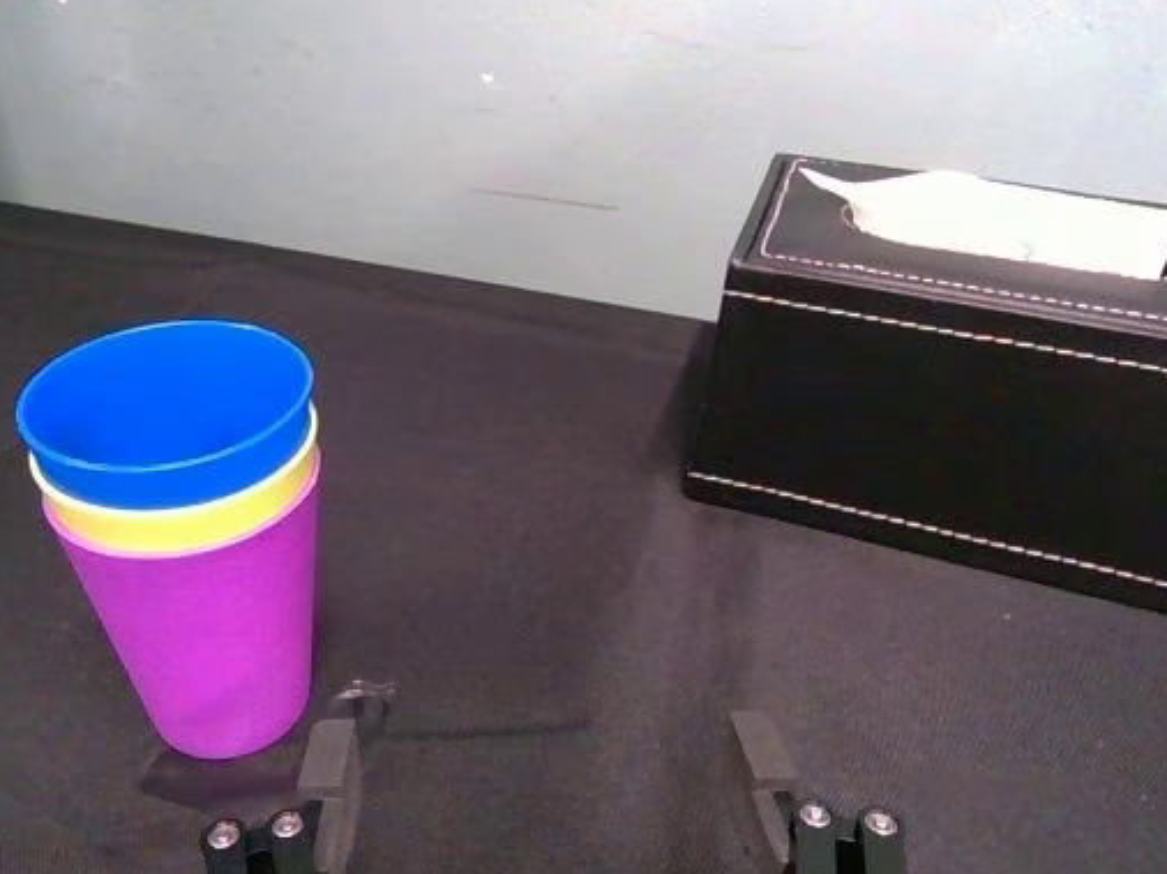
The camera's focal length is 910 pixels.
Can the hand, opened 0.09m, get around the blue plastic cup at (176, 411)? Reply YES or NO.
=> YES
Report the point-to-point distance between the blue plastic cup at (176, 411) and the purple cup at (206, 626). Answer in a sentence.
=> I'd say 0.057m.
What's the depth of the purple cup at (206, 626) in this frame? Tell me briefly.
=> Approximately 0.206m.
